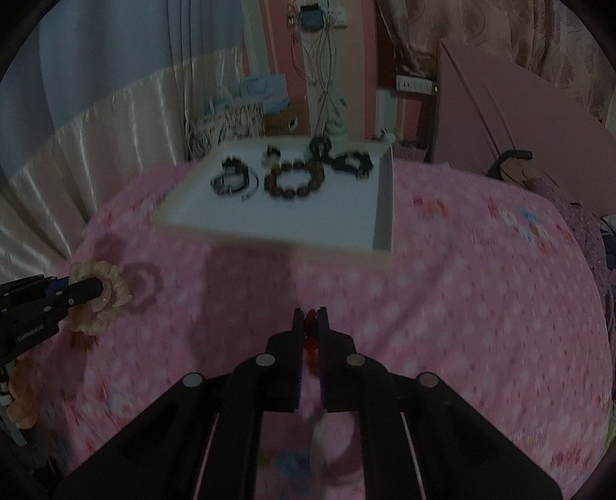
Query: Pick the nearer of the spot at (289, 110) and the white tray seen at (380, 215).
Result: the white tray seen at (380, 215)
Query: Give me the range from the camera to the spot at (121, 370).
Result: 185 mm
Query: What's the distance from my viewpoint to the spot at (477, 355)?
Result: 169 mm
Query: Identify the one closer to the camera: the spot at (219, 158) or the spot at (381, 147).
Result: the spot at (381, 147)
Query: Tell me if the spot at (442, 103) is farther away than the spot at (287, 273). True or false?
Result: true
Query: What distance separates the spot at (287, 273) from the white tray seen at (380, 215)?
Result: 140 mm
